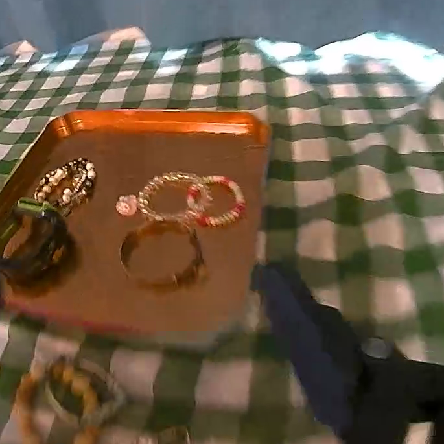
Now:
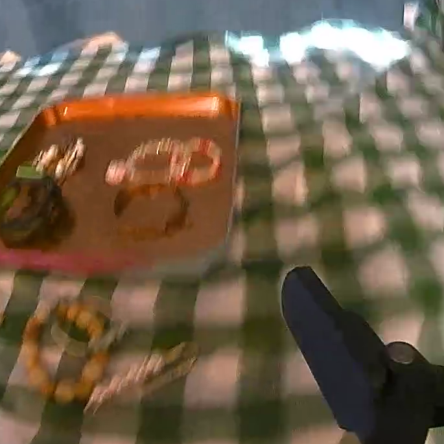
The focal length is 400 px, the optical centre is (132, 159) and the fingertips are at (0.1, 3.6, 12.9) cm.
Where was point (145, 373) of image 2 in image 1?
out of view
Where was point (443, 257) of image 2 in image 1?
out of view
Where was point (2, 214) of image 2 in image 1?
[1, 249]
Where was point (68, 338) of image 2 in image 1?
[60, 406]
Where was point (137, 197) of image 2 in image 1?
[148, 238]
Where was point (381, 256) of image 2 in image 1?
[410, 336]
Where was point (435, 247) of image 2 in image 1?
out of view
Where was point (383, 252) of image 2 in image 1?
[413, 332]
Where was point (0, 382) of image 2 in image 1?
out of view
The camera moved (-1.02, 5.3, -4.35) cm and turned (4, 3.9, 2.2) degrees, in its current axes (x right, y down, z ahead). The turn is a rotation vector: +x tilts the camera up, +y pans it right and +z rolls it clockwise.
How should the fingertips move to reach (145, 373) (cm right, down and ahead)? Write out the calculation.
In image 1: out of view, so can't triangulate
Depth ≈ 21.9 cm
Right of the camera ≈ 0.8 cm
Down from the camera ≈ 13.1 cm
From the fingertips = (right, down, depth) - fingertips = (0.8, 13.1, 21.9) - (0.1, 3.6, 12.9) = (0.7, 9.5, 9.0) cm
Is that point where the fingertips would close? no
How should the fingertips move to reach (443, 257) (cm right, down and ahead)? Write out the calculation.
In image 1: out of view, so can't triangulate
Depth ≈ 21.3 cm
Right of the camera ≈ 22.0 cm
Down from the camera ≈ 7.0 cm
From the fingertips = (right, down, depth) - fingertips = (22.0, 7.0, 21.3) - (0.1, 3.6, 12.9) = (21.9, 3.4, 8.4) cm
Is that point where the fingertips would close? no
